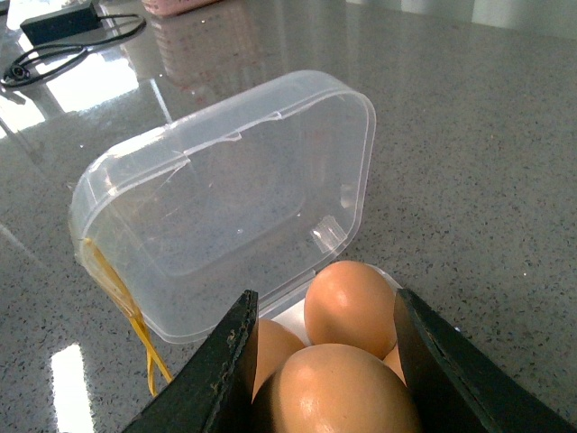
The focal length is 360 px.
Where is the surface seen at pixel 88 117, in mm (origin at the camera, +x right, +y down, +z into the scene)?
(-269, -139, 477)

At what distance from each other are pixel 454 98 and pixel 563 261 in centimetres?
21.1

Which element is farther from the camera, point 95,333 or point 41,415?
point 95,333

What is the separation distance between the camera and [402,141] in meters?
0.319

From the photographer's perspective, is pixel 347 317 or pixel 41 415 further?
pixel 41 415

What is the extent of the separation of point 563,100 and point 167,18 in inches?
32.57

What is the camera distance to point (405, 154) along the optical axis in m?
0.303

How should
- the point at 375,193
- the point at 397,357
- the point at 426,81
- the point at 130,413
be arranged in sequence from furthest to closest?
the point at 426,81 > the point at 375,193 > the point at 130,413 > the point at 397,357

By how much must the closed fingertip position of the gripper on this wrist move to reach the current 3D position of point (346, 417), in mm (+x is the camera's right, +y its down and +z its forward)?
(3, 16, -31)

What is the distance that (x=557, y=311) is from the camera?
0.181 m

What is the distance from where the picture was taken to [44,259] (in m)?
0.278

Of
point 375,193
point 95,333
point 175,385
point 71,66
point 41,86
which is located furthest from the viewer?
point 71,66

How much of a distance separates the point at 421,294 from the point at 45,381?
0.716 feet

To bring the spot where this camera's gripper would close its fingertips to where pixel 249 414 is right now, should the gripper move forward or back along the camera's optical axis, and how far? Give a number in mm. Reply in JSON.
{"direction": "back", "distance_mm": 21}

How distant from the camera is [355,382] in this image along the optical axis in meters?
0.074

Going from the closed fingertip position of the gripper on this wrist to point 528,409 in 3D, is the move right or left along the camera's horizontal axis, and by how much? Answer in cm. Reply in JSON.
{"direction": "right", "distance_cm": 3.2}

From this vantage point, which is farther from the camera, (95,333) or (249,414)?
(95,333)

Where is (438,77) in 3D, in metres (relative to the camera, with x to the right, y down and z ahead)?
(0.165, -0.160, 0.396)

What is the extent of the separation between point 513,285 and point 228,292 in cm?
16.5

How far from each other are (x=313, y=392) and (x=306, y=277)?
0.472 ft

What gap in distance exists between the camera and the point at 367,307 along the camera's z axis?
13.2 cm

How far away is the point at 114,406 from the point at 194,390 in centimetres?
15.4

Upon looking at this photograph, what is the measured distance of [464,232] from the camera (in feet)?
0.756

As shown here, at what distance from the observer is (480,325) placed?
0.184 metres

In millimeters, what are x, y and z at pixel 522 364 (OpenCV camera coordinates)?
(109, 67, 166)

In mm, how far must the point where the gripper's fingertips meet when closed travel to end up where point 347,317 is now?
36

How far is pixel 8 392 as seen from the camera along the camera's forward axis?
19.9cm
